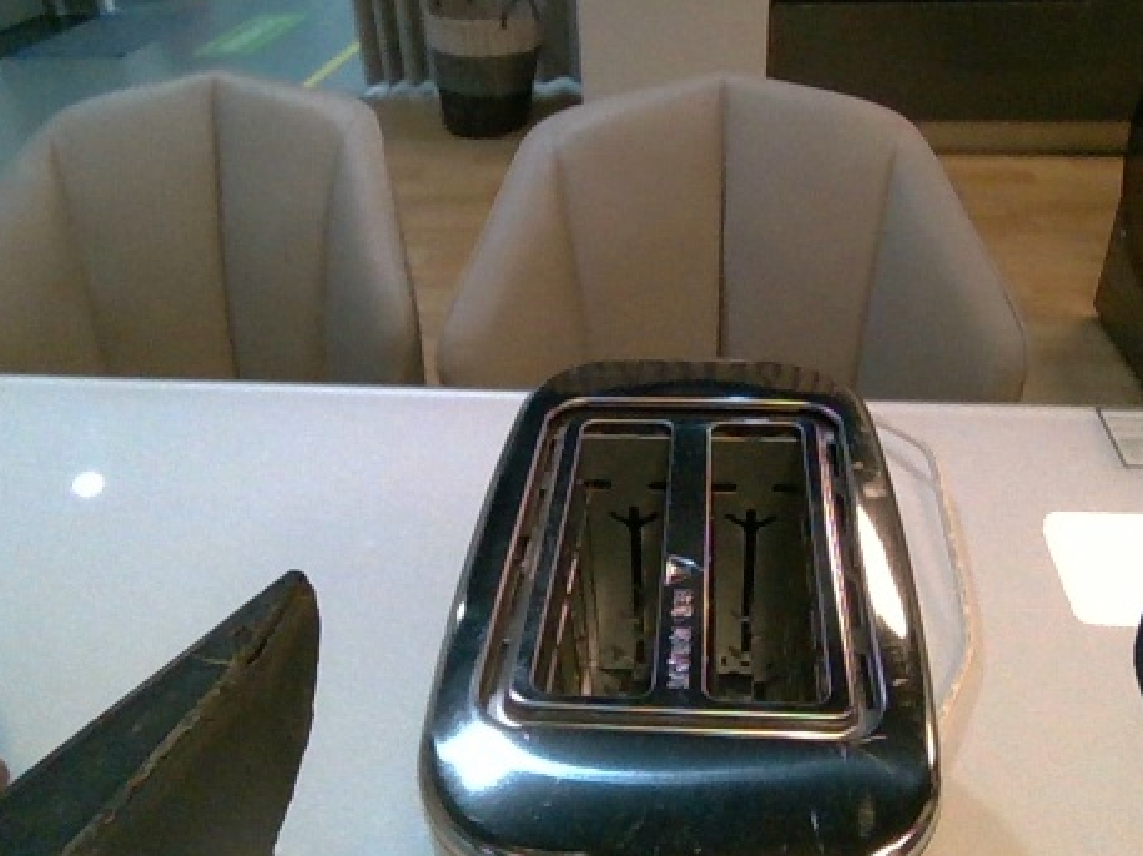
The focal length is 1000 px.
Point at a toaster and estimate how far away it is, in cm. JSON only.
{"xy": [680, 777], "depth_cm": 27.5}
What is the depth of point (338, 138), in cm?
93.6
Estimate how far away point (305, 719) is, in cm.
9.7
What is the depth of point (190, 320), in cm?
100.9
